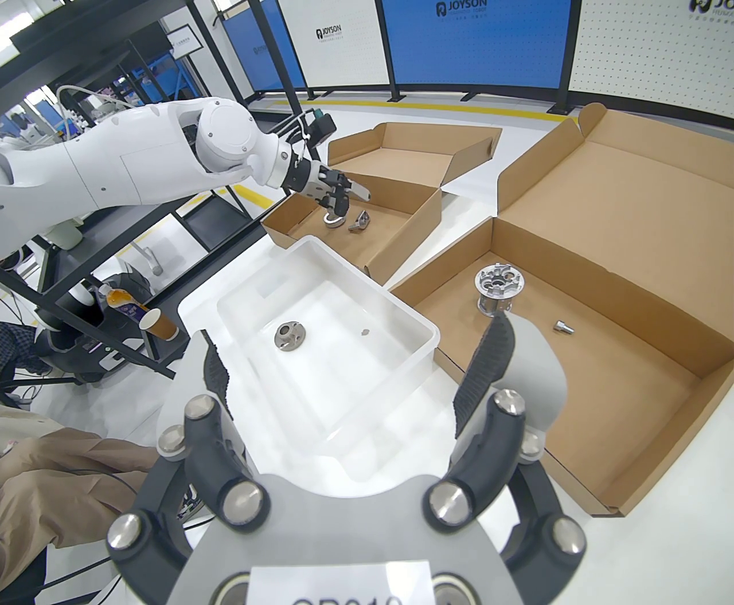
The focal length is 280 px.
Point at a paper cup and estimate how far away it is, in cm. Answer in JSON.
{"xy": [153, 322], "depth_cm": 83.8}
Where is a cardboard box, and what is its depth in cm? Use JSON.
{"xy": [615, 221], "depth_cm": 33.3}
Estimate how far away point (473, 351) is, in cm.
36.3
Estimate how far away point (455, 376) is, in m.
0.341
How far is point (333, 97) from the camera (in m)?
2.956
